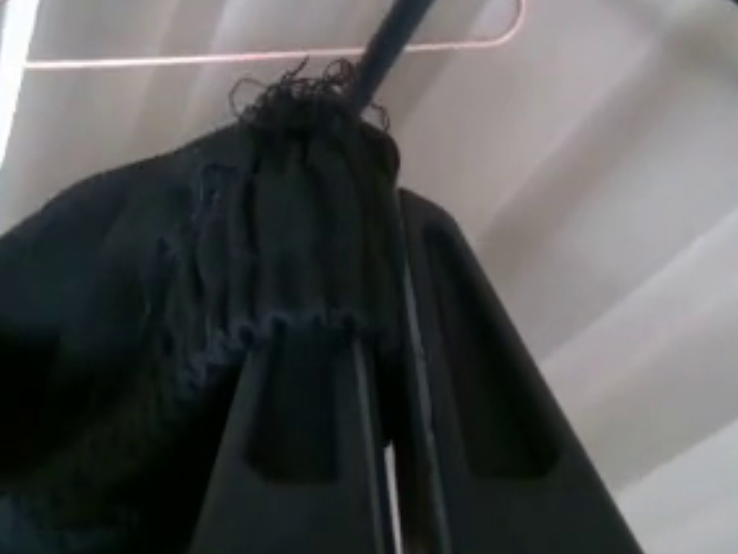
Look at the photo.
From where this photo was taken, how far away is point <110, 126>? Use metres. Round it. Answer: Roughly 0.97m from the viewpoint.
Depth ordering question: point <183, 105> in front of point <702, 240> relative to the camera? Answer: No
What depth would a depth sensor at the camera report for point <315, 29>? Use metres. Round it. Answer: Maybe 0.77m.
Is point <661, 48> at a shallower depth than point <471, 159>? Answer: Yes
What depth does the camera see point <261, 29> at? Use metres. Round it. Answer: That's 0.77m.
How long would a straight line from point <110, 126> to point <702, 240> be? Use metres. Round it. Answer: About 0.65m apart.
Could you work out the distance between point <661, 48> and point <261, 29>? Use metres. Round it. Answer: Roughly 0.35m in a straight line.
